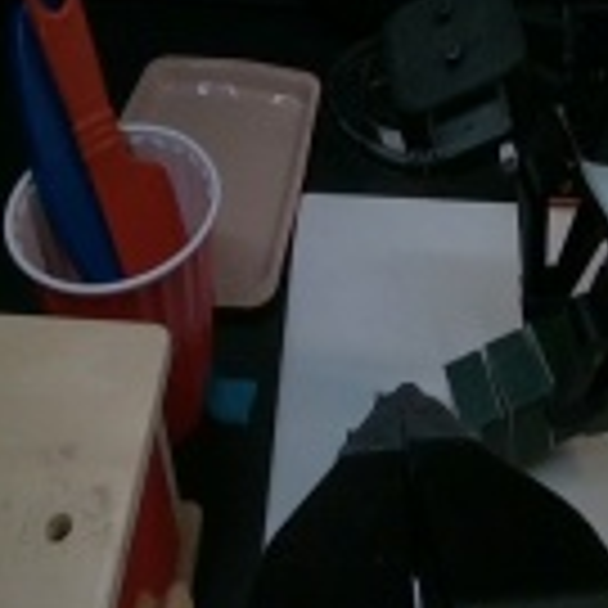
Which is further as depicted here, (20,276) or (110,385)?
(20,276)

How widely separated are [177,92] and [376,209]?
183 millimetres

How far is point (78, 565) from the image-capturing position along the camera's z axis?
0.676 ft

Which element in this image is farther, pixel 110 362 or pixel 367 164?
pixel 367 164

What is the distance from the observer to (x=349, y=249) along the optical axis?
435 millimetres

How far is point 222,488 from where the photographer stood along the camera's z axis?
0.34m

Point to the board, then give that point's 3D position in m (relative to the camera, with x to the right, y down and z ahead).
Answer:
(394, 344), at (0.051, 0.017, 0.388)

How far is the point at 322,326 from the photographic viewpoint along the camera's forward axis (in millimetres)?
398

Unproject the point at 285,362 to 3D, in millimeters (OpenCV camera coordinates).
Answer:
(-9, 24, 383)

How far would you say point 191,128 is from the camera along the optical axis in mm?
516

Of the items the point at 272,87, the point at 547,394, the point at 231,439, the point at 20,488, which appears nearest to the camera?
the point at 20,488

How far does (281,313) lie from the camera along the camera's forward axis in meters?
0.41

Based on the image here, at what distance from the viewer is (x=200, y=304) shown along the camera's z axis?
314 mm

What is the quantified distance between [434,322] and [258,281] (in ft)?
0.34

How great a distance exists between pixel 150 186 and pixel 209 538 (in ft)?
0.40

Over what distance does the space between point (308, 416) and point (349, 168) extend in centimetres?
17.0

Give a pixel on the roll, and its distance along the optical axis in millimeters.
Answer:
[515, 394], 290 millimeters

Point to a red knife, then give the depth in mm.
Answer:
(69,96), 286 mm

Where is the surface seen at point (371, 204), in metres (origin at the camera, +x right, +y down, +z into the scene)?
(0.045, -0.049, 0.460)

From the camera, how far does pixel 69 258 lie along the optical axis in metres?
0.30
